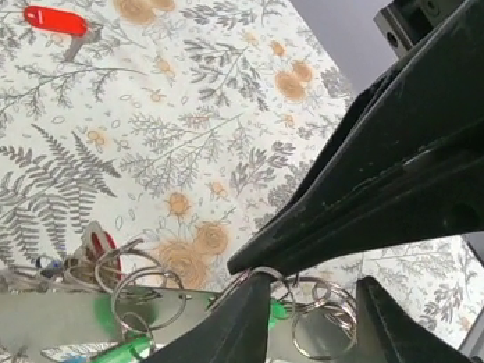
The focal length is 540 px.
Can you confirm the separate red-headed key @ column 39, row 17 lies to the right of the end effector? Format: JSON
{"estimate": false}
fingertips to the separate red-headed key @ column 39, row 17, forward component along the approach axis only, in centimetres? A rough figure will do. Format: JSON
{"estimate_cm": 32}
